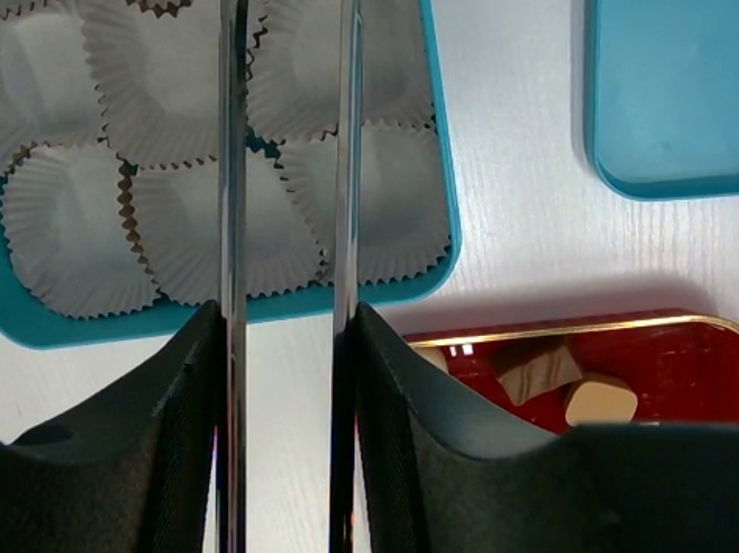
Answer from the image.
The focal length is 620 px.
> distance gripper fingertips→the glossy red tray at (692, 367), in mm? A rough figure will do.
~212 mm
